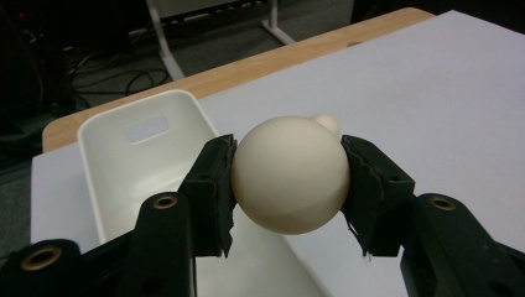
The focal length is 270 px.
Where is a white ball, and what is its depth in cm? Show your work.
Location: (290, 168)
Endpoints: (232, 175), (348, 175)
Size in the image = 348 - 232 = 116 px
Physical size ≈ 3.8 cm
Distance = focal length · physical size / size in the image = 270 · 3.8 / 116 = 8.8 cm
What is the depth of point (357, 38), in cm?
54.4
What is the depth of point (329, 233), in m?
0.253
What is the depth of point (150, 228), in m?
0.061
